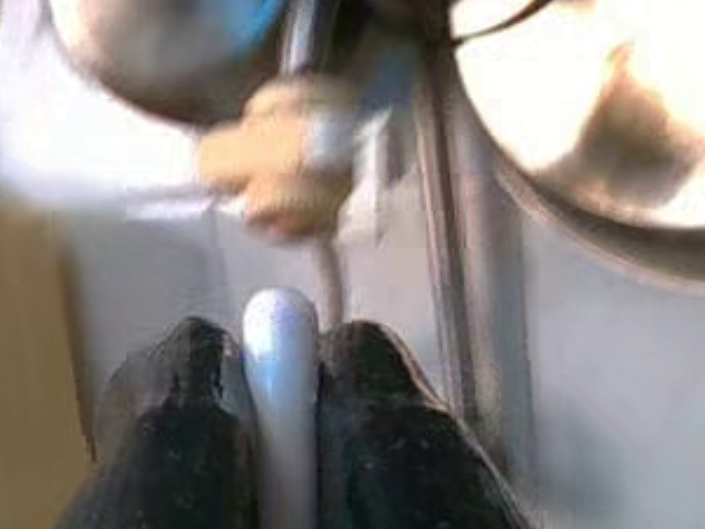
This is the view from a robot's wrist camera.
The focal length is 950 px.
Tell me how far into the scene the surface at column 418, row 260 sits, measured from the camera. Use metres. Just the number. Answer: 0.540
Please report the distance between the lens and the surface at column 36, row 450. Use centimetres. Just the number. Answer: 59.5
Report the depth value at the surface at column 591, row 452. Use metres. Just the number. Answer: 0.515
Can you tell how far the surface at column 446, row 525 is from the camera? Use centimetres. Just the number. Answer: 6.5
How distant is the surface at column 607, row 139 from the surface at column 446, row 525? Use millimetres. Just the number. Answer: 374
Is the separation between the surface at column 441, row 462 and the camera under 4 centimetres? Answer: No
